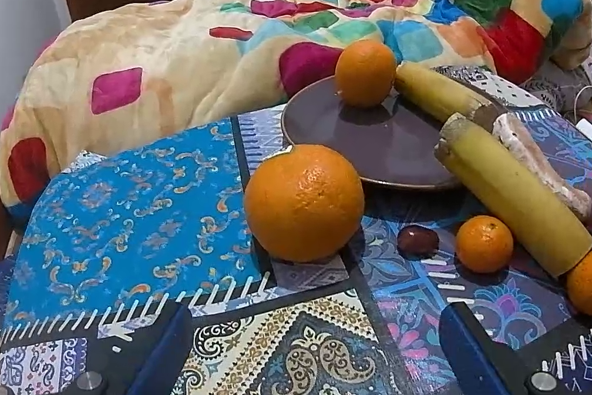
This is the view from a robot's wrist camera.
Q1. Could a parallel gripper set to 3.5 inches close around the orange at x=304, y=198? (Y/N)
A1. Y.

Q2. Now determine: the dark round plate or the orange at x=304, y=198, which is farther from the camera?
A2. The dark round plate.

